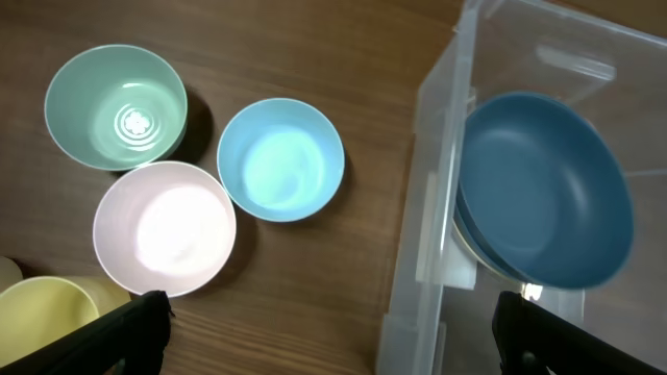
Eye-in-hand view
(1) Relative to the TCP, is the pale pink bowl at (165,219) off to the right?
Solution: no
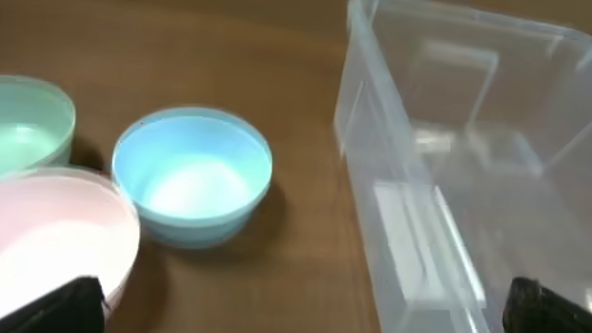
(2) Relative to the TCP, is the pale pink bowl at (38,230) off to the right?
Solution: no
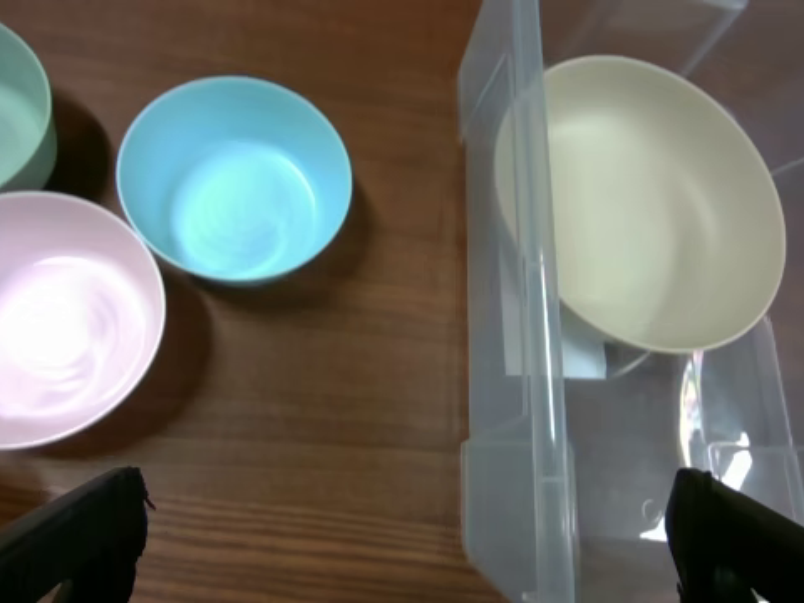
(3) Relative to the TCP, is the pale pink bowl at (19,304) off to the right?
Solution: no
